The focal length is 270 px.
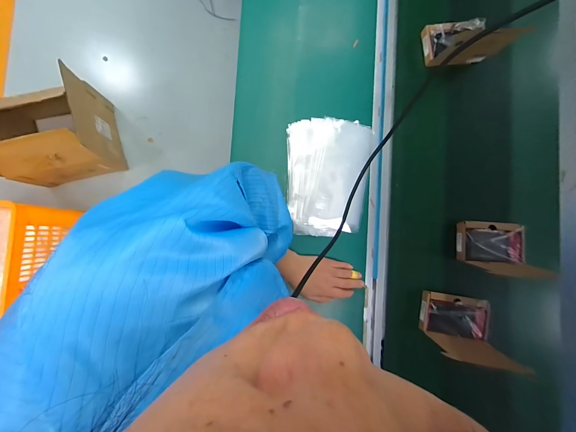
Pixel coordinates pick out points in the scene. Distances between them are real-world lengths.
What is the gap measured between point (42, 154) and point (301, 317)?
134.9cm

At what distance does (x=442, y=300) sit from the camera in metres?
0.569

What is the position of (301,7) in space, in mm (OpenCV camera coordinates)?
(32, -475, 626)

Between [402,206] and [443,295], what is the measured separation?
0.663ft

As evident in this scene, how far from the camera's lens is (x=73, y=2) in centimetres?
148.5

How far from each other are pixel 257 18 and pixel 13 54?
149.9 cm

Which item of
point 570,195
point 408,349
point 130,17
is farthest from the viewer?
point 130,17

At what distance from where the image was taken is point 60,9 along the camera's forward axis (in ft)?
4.727

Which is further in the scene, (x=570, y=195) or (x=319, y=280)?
(x=319, y=280)

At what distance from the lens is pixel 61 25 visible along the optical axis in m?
1.424

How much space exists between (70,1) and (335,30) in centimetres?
170.2

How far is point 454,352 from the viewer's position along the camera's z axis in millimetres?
486

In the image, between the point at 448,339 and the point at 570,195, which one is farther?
the point at 448,339

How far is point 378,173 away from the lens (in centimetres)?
60.6

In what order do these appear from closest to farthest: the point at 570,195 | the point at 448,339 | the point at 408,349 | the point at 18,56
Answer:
the point at 570,195 < the point at 448,339 < the point at 408,349 < the point at 18,56

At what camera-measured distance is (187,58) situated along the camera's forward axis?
4.916ft

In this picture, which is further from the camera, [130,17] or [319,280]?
[130,17]

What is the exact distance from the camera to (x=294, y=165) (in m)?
0.576

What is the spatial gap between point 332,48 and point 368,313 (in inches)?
23.27

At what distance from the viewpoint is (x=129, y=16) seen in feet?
5.289

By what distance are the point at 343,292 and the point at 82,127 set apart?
1119 mm

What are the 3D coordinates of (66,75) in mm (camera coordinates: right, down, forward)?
(-799, -505, 991)

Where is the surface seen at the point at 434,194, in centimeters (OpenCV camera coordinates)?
(32.4, -4.9, 61.0)
